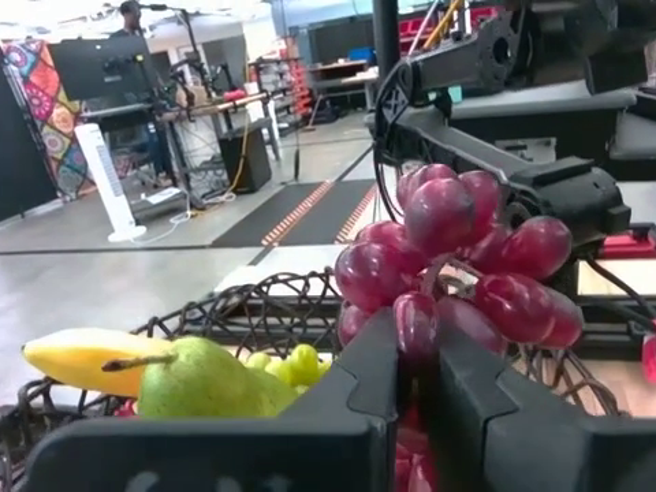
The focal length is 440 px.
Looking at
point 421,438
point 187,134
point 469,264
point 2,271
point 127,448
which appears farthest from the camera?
point 187,134

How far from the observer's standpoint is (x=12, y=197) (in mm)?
4523

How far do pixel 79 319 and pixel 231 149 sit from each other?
6.600 ft

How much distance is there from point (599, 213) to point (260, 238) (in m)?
2.879

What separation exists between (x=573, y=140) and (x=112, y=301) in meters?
2.595

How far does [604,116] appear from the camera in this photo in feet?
2.144

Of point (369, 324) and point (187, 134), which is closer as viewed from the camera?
point (369, 324)

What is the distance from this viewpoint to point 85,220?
4.297 meters

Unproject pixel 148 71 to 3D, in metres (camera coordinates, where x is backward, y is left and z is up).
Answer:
(-3.660, 1.421, 1.390)

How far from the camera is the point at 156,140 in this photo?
3.984 m

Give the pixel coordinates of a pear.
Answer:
[207,383]

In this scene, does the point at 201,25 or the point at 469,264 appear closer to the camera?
the point at 469,264

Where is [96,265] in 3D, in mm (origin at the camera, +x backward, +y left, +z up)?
(-3191, 1588, -137)

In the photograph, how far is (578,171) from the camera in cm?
31.7

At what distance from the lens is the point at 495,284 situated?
0.385 ft

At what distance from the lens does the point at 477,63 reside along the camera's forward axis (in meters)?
0.324

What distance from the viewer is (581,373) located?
32.1 centimetres

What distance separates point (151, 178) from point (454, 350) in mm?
4345
